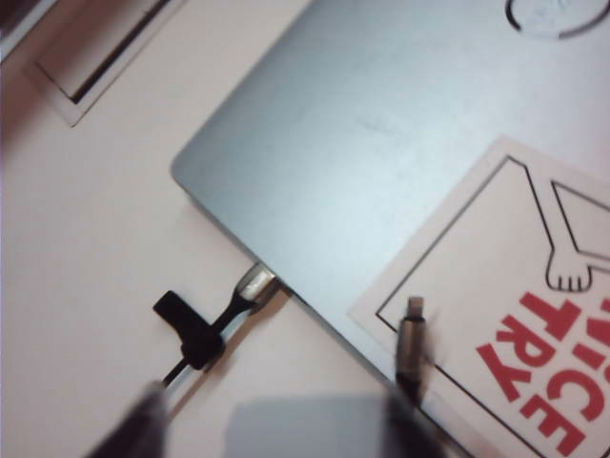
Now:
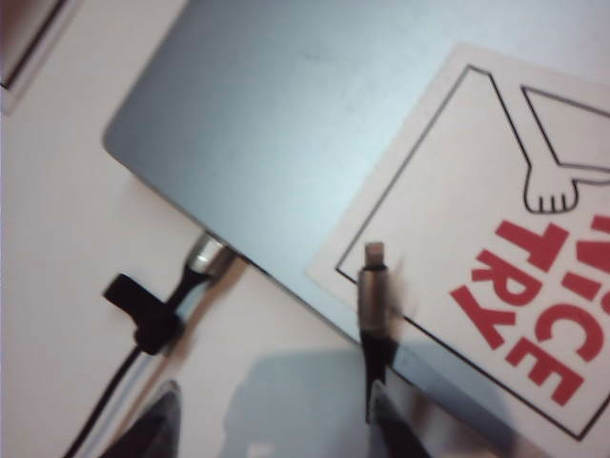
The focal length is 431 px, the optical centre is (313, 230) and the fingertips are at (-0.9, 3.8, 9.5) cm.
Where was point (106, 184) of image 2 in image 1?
[163, 205]
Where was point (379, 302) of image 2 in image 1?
[416, 350]
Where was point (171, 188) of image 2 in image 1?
[230, 219]
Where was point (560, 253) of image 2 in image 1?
[573, 326]
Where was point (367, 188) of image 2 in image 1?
[410, 247]
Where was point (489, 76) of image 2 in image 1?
[524, 168]
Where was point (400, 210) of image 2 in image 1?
[438, 270]
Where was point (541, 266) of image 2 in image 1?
[556, 335]
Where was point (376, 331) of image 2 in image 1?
[411, 374]
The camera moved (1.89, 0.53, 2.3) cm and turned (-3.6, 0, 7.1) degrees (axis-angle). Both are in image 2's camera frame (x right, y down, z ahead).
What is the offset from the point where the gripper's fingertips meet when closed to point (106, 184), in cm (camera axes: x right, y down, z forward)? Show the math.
In image 1: (163, 205)
Lens distortion: small
Corrected for the turn = (163, 205) rotated by (3.6, 0, -7.1) degrees = (159, 197)
Disparity in x = 159 - 106 = 53 px
Pixels from centre = 159 - 313 = -154 px
Depth = (focal length * move right - pixels from centre * move ahead) / disparity = (431 * 1.89 - (-154) * 2.3) / 53 = (814.59 - (-354.2)) / 53 = 1168.79 / 53 = 22.1 cm
Right of the camera = (x - centre x) * depth / focal length = (106 - 313) * 22.1 / 431 = -10.6 cm
Down from the camera = (y - centre y) * depth / focal length = (184 - 230) * 22.1 / 431 = -2.4 cm
Offset = (right, down, depth) - fingertips = (-10.6, -2.4, 22.1) - (-0.9, 3.8, 9.5) = (-9.7, -6.2, 12.6) cm
Would closing now pinch that exact spot? no
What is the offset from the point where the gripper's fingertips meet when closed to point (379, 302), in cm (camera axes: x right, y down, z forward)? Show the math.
In image 1: (416, 350)
Lens distortion: small
Corrected for the turn = (416, 350) rotated by (3.6, 0, -7.1) degrees = (427, 308)
Disparity in x = 427 - 379 = 48 px
Pixels from centre = 427 - 313 = 114 px
Depth = (focal length * move right - pixels from centre * move ahead) / disparity = (431 * 1.89 - 114 * 2.3) / 48 = (814.59 - 262.2) / 48 = 552.39 / 48 = 11.5 cm
Right of the camera = (x - centre x) * depth / focal length = (379 - 313) * 11.5 / 431 = 1.8 cm
Down from the camera = (y - centre y) * depth / focal length = (302 - 230) * 11.5 / 431 = 1.9 cm
Offset = (right, down, depth) - fingertips = (1.8, 1.9, 11.5) - (-0.9, 3.8, 9.5) = (2.7, -1.9, 2.0) cm
Would closing now pinch that exact spot? no
